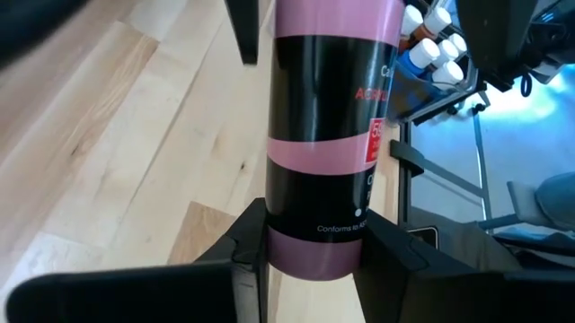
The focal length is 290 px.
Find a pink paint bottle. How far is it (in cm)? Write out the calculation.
Pixel: (328, 135)
Edge pixels: (268, 134), (379, 142)
Apparent span = √((379 - 268)² + (142 - 134)²) = 111 px
Real span ≈ 2.9 cm
Distance from the camera = focal length · real span / apparent span = 290 · 2.9 / 111 = 7.6 cm
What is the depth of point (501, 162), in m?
2.11
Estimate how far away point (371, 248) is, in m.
0.08
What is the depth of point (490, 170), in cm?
200.8
